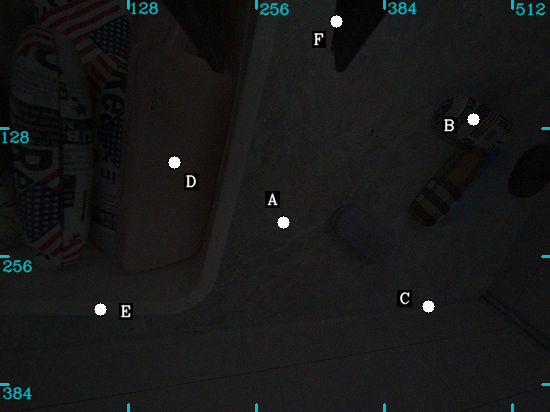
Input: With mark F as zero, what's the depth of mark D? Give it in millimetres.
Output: roughly 91 millimetres
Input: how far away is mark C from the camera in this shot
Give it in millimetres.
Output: roughly 627 millimetres
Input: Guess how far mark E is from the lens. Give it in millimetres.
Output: roughly 201 millimetres
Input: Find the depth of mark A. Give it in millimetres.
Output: roughly 420 millimetres
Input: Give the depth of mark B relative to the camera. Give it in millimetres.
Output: roughly 376 millimetres
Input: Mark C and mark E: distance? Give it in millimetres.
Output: roughly 726 millimetres
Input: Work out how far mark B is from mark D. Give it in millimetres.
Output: roughly 474 millimetres
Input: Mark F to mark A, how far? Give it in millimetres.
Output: roughly 349 millimetres
